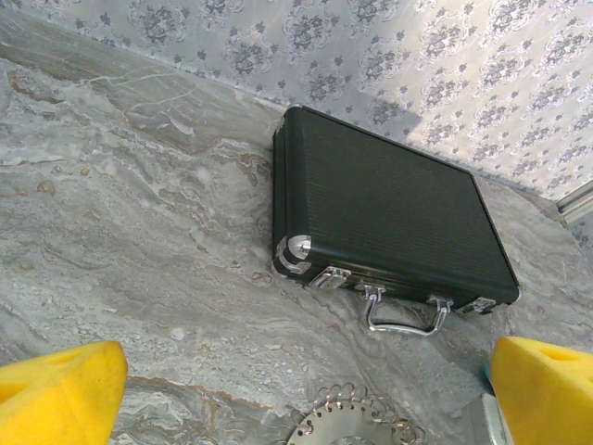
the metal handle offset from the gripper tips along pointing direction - 0.232 meters
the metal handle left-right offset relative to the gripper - Right: 0.069 meters
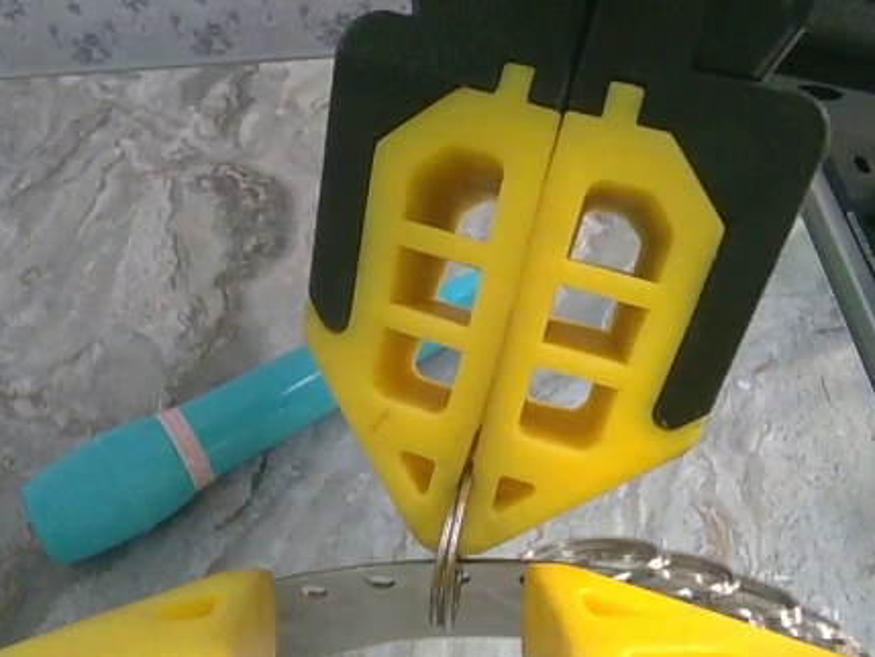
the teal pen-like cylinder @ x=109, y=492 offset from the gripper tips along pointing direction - 0.182 meters
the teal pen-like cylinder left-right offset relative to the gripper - Left: 0.111 meters
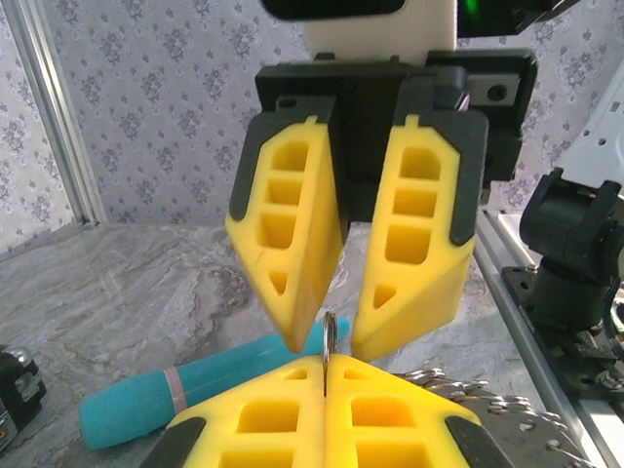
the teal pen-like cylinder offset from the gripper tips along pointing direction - 0.128 meters
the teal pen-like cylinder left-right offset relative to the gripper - Left: 0.135 meters
